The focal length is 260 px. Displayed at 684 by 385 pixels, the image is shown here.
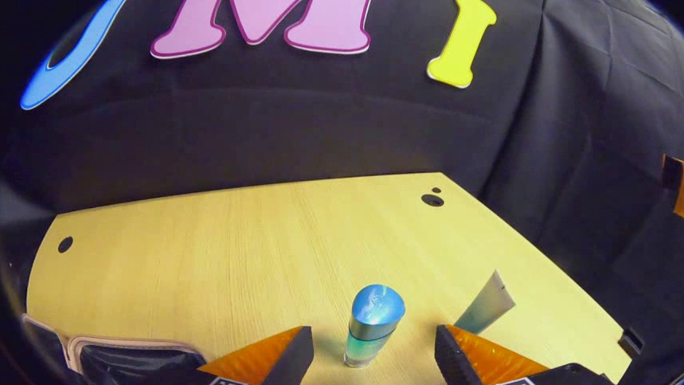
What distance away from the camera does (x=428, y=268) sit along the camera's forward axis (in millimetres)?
414

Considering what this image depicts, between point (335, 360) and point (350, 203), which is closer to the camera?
point (335, 360)

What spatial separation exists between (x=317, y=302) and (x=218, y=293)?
0.154 meters

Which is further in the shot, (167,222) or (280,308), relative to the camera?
(167,222)

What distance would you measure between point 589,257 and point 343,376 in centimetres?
88.8

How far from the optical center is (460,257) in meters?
0.450

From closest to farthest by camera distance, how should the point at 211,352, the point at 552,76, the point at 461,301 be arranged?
the point at 211,352 → the point at 461,301 → the point at 552,76

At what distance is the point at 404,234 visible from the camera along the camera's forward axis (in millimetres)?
489

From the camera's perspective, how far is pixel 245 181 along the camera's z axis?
21.61 inches

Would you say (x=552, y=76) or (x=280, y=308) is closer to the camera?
(x=280, y=308)

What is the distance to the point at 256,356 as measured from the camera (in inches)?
3.98

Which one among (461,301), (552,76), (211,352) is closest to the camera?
(211,352)

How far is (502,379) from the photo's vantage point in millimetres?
63

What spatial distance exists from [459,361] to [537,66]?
34.96 inches

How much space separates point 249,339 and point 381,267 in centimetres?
24.9

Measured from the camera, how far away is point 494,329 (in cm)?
29.6

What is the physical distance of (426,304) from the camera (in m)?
0.345

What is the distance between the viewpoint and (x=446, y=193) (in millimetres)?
682

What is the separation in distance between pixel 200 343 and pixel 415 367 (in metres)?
0.292

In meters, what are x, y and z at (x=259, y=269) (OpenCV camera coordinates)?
(-0.137, 0.137, 0.378)

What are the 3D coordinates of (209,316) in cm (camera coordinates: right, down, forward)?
(-19.7, 19.0, 28.9)

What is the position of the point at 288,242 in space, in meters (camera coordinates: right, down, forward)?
(-0.096, 0.099, 0.437)

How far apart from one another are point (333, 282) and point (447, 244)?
261 millimetres
